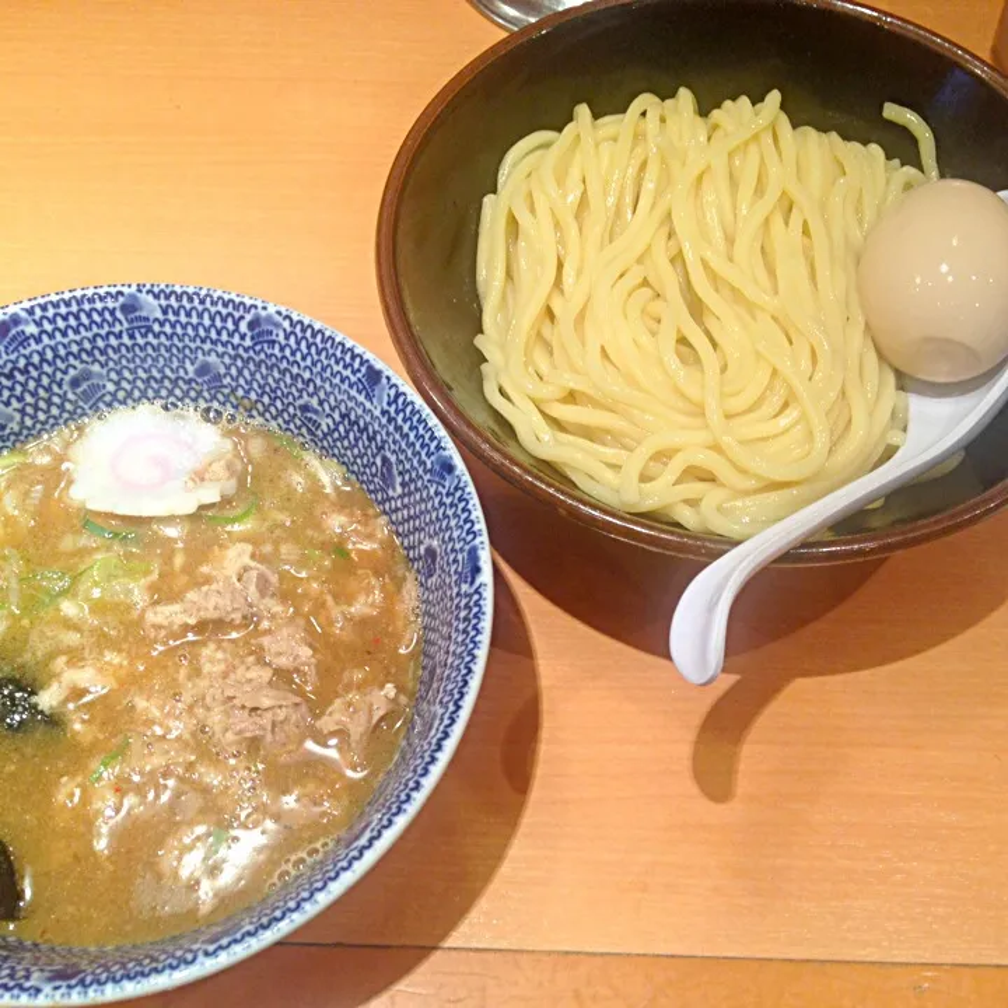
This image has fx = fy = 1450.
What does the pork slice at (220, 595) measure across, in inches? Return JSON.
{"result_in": 0.7}
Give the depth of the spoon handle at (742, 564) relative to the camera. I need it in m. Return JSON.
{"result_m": 0.409}
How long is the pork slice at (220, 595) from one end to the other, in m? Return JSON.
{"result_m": 0.042}
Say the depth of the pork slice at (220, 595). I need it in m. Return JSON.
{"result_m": 0.437}
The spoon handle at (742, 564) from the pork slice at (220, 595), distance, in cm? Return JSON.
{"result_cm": 15.6}
